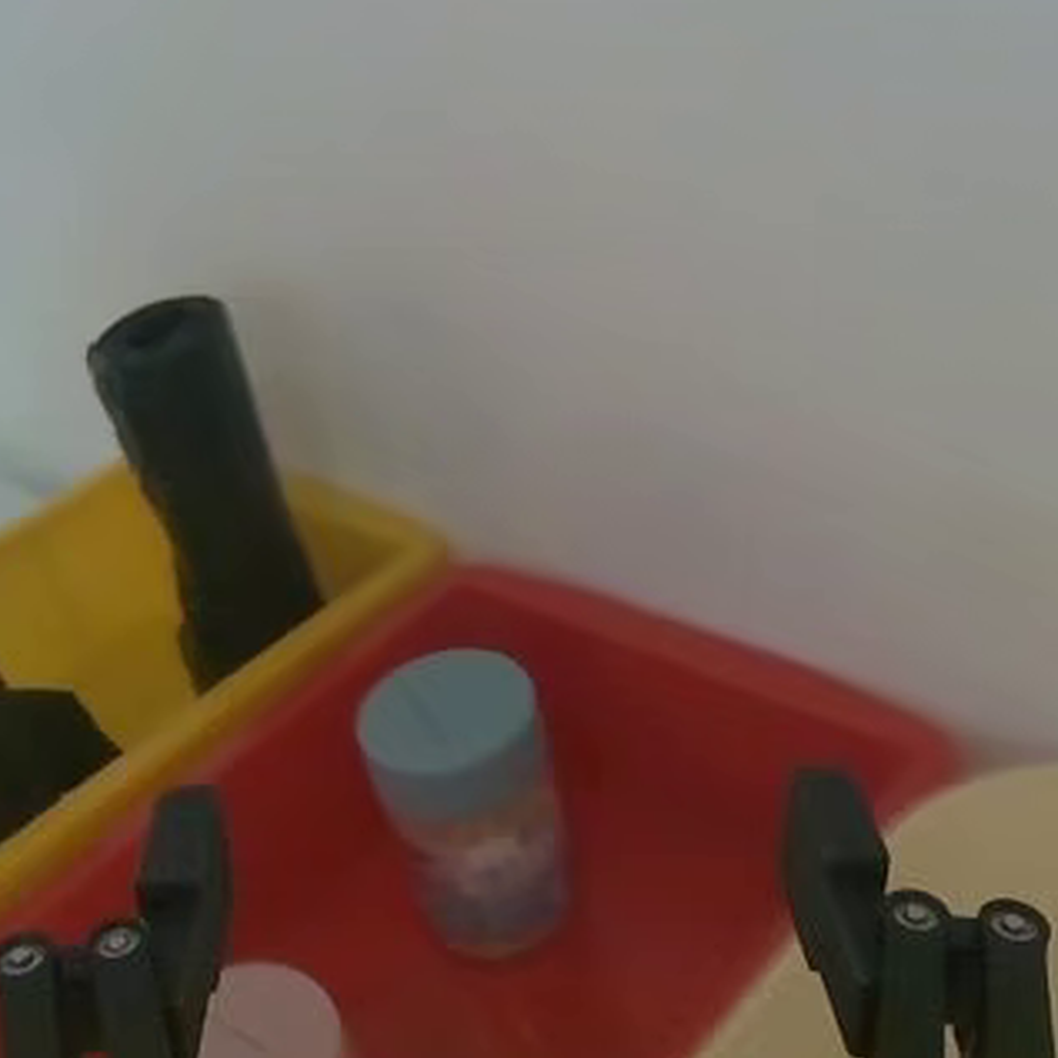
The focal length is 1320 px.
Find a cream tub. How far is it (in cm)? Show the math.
Location: (505, 842)
Edge pixels: (429, 656), (517, 954)
Size in pixels = √((517 - 429)² + (954 - 656)²) = 311 px
Actual size ≈ 9.0 cm
Depth = focal length · actual size / size in pixels = 1320 · 9.0 / 311 = 38.2 cm
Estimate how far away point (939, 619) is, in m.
0.317
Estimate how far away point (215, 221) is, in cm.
45.7
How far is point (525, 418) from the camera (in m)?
0.396
